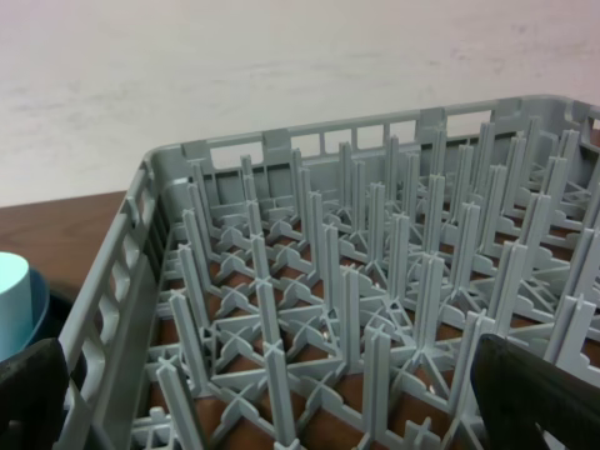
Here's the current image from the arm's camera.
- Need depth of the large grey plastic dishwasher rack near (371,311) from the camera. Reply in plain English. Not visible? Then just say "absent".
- The depth is 33.2 centimetres.
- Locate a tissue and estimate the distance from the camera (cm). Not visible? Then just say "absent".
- absent
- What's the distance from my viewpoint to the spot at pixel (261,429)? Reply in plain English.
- Approximately 25.3 centimetres.
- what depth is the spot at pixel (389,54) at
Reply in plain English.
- About 56.0 centimetres from the camera.
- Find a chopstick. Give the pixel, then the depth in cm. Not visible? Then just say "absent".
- absent
